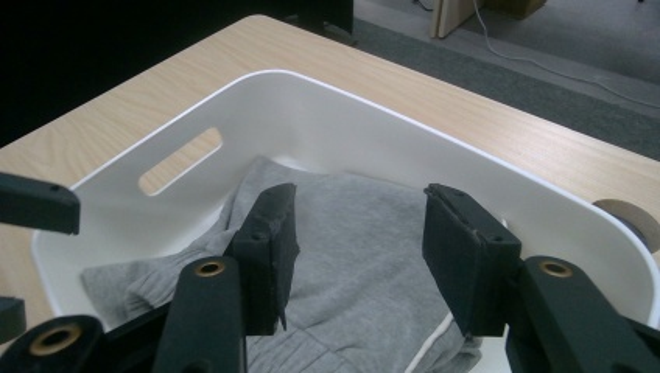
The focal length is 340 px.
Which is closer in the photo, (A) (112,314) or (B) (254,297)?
(B) (254,297)

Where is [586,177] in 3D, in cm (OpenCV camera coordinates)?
(21.9, -0.8, 28.5)

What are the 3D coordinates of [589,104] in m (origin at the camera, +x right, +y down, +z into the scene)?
(0.943, -0.300, 1.213)

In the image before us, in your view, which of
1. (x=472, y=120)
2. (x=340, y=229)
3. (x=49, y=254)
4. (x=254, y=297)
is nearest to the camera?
(x=254, y=297)

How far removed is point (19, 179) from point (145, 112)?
294 mm

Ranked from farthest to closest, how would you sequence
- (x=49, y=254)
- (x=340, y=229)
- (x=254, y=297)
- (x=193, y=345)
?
(x=340, y=229) → (x=49, y=254) → (x=254, y=297) → (x=193, y=345)

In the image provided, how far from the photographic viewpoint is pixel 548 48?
1.436 meters

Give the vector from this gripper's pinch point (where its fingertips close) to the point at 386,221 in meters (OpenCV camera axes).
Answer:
(0.030, 0.015, 0.118)

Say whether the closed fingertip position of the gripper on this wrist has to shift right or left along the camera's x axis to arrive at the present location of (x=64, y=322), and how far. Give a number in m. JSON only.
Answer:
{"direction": "left", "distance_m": 0.053}

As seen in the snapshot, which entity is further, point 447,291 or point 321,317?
point 321,317

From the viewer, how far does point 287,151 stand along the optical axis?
0.315 m

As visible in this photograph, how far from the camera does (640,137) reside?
1100 mm

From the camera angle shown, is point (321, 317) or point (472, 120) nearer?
point (321, 317)

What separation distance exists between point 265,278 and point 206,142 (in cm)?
31.9

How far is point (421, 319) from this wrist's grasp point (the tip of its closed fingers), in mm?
98

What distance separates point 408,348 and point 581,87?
1502 mm

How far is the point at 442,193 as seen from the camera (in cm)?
9.4

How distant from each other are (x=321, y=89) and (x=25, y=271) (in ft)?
0.958

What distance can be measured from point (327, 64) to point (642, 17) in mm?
1849

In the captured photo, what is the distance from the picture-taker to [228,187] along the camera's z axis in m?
0.299

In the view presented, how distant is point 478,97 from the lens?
36.1cm

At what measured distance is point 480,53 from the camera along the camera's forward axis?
4.792ft

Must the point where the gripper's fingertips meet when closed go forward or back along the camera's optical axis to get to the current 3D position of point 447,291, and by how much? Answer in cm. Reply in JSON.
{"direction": "back", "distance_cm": 2.7}

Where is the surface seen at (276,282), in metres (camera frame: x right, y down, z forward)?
(-0.011, 0.020, 0.073)

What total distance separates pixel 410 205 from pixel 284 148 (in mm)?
139

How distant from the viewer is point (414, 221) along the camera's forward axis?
0.718 feet

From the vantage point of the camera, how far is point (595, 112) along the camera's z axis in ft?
3.891
